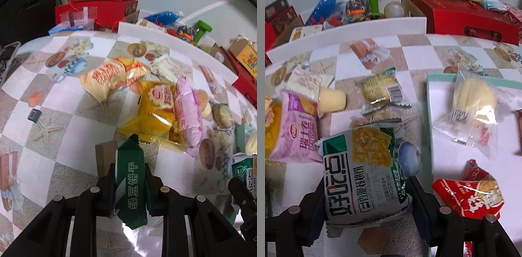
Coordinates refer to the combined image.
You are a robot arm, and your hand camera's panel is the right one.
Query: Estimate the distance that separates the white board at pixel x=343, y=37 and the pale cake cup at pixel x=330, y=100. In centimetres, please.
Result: 21 cm.
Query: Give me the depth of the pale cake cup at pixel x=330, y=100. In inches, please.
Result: 8 in.
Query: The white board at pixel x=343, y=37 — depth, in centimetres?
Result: 31 cm.
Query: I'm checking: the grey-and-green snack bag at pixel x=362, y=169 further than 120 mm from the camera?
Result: No.
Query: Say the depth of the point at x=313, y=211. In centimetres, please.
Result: 7 cm.
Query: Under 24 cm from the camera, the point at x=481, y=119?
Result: Yes.
